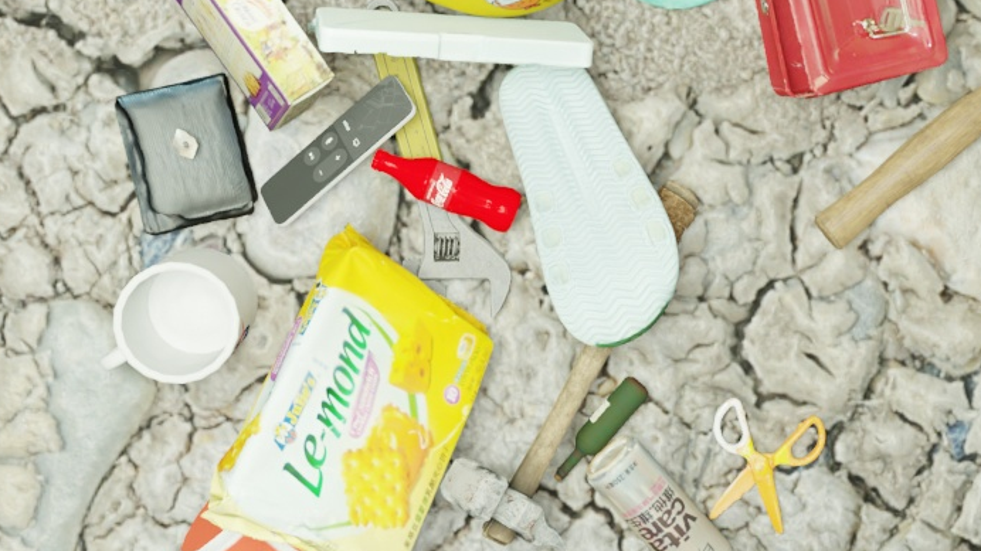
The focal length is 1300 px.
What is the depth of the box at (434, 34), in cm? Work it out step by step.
Edge pixels: (312, 28), (593, 46)
Actual size ≈ 21.0 cm
Size in pixels = √((593 − 312)² + (46 − 28)²) = 282 px
Distance = focal length × actual size / size in pixels = 1300 × 21.0 / 282 = 96.8 cm
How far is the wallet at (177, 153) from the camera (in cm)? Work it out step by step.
Edge pixels: (170, 85), (202, 223)
Actual size ≈ 11.2 cm
Size in pixels = √((202 − 170)² + (223 − 85)²) = 142 px
Distance = focal length × actual size / size in pixels = 1300 × 11.2 / 142 = 102.5 cm
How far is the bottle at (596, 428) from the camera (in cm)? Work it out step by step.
Edge pixels: (641, 383), (555, 478)
Actual size ≈ 10.6 cm
Size in pixels = √((641 − 555)² + (478 − 383)²) = 128 px
Distance = focal length × actual size / size in pixels = 1300 × 10.6 / 128 = 107.7 cm
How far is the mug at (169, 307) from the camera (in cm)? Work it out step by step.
Edge pixels: (112, 311), (256, 311)
Actual size ≈ 11.1 cm
Size in pixels = 256 − 112 = 144 px
Distance = focal length × actual size / size in pixels = 1300 × 11.1 / 144 = 100.2 cm
